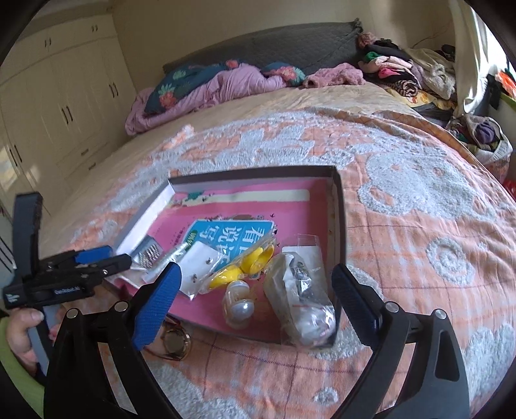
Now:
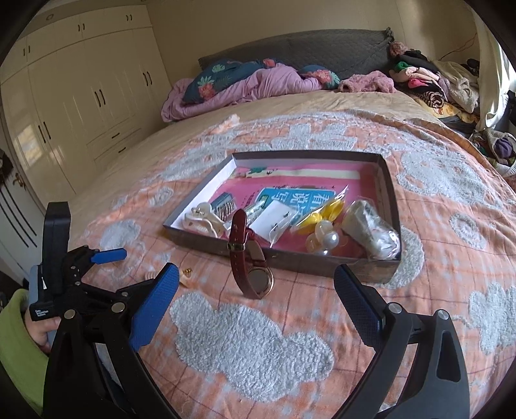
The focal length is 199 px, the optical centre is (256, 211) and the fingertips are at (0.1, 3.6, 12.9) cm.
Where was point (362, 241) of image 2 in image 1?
[280, 318]
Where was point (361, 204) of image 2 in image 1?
[284, 260]
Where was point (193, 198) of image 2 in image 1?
[125, 237]
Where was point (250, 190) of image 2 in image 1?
[181, 225]
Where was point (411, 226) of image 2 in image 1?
[371, 268]
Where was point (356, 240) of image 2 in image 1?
[275, 313]
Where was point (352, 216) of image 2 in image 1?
[270, 279]
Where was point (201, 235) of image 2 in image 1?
[125, 286]
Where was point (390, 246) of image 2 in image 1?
[318, 328]
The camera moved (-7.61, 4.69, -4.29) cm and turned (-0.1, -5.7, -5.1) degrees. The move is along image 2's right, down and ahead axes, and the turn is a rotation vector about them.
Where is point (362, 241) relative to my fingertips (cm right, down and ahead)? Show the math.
In image 1: (280, 318)
Lens distortion: large, but it has little effect on this depth
With the camera's turn undone = (280, 318) rotated by (0.1, 5.7, 5.1) degrees = (291, 322)
Parallax in y = 322 − 241 = 81 px
Pixels from centre = 322 − 211 = 111 px
Depth = (focal length × move down − pixels from centre × move ahead) / parallax = (199 × 4.69 − 111 × (-4.29)) / 81 = (933.31 − (-476.19)) / 81 = 1409.5 / 81 = 17.4 cm
Right of the camera ≈ 10.4 cm
Down from the camera ≈ 2.9 cm
Offset = (right, down, depth) − fingertips = (10.4, 2.9, 17.4) − (0.1, 3.6, 12.9) = (10.3, -0.7, 4.5) cm
Between the fingers? no
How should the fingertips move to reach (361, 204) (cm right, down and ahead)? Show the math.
In image 1: (284, 260)
Lens distortion: too large to triangulate
Estimated depth ≈ 18.3 cm
Right of the camera ≈ 10.8 cm
Down from the camera ≈ -0.8 cm
Offset = (right, down, depth) − fingertips = (10.8, -0.8, 18.3) − (0.1, 3.6, 12.9) = (10.7, -4.4, 5.4) cm
Between the fingers? no
